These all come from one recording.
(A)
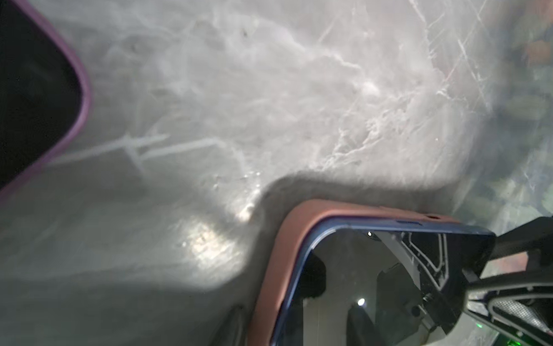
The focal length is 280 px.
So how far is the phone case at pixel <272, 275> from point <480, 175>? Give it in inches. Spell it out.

seven inches

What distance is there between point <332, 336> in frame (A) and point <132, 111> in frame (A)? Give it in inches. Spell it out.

four inches

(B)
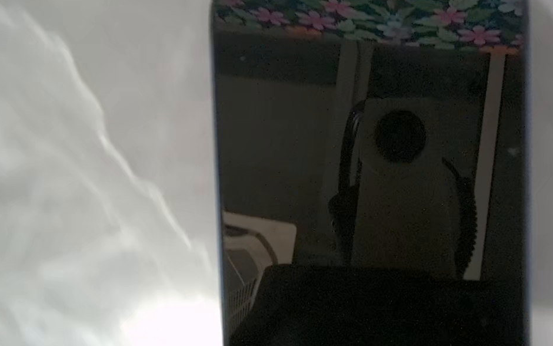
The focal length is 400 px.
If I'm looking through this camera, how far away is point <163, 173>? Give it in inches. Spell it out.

five inches

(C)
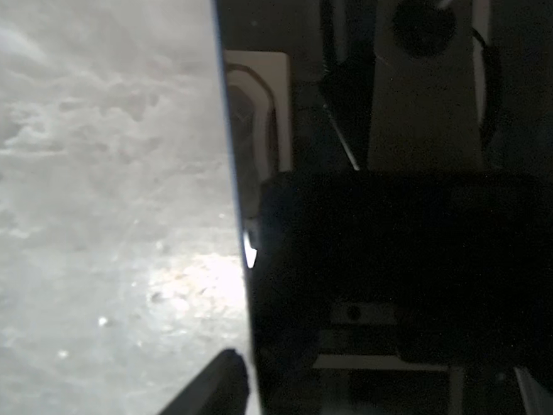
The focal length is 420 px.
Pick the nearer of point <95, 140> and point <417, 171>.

point <417, 171>

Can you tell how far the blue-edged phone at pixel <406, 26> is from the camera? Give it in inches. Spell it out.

three inches

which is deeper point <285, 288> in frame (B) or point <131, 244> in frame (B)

point <131, 244> in frame (B)

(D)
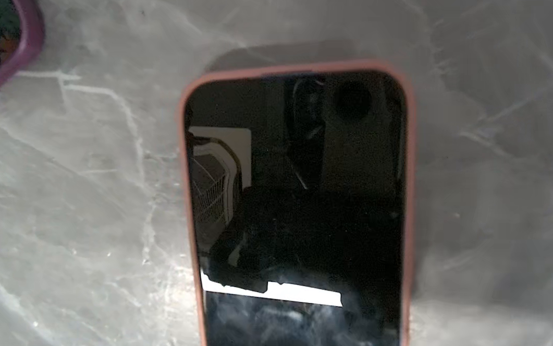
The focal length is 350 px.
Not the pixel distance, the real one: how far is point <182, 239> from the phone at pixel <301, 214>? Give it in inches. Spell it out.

two inches

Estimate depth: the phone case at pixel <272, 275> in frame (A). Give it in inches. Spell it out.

four inches

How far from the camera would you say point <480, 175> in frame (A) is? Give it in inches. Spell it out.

eight inches

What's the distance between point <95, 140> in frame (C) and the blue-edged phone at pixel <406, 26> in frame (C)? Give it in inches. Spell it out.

three inches

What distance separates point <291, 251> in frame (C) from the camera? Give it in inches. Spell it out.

four inches

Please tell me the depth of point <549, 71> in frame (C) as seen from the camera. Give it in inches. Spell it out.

three inches

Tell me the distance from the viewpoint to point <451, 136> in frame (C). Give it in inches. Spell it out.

three inches

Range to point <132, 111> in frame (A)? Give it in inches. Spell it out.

three inches

